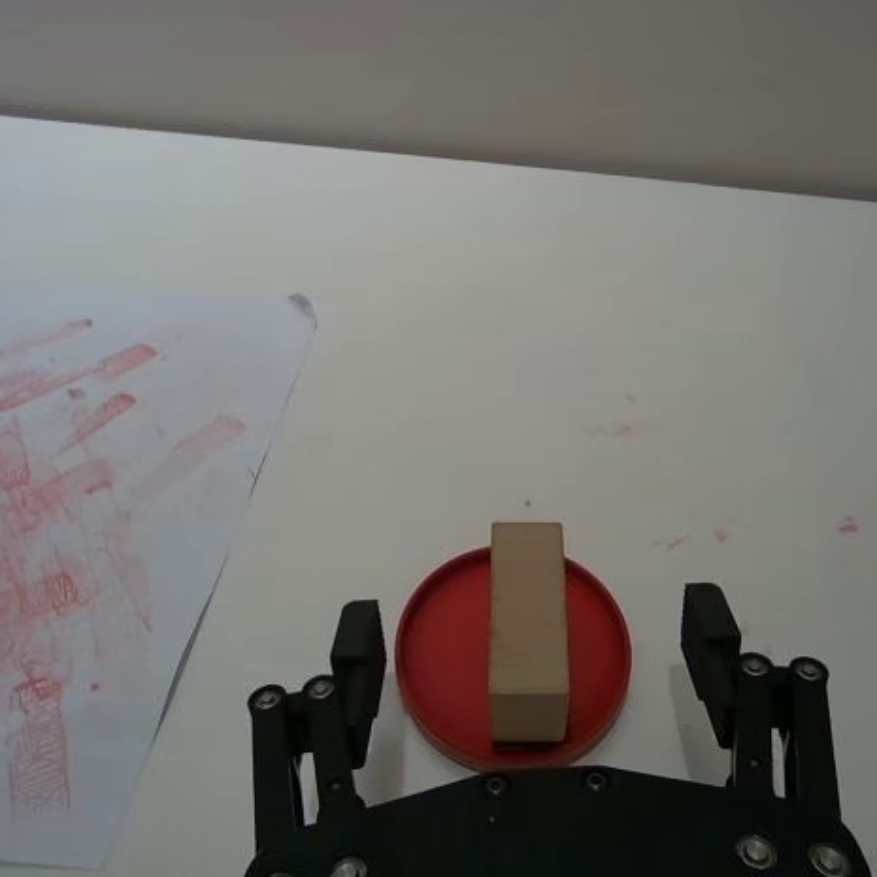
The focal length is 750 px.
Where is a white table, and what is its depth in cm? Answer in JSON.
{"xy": [817, 351], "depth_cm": 30.6}
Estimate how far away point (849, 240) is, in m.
0.350
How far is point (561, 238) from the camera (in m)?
0.349
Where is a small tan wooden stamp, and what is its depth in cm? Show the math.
Pixel: (525, 630)
Endpoints: (489, 633), (566, 633)
Size in pixels = 566 - 489 = 77 px
Physical size: about 1.9 cm
Depth = focal length * physical size / size in pixels = 750 * 1.9 / 77 = 18.5 cm
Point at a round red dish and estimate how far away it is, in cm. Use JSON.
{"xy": [602, 628], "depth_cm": 21.2}
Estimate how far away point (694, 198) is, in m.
0.368
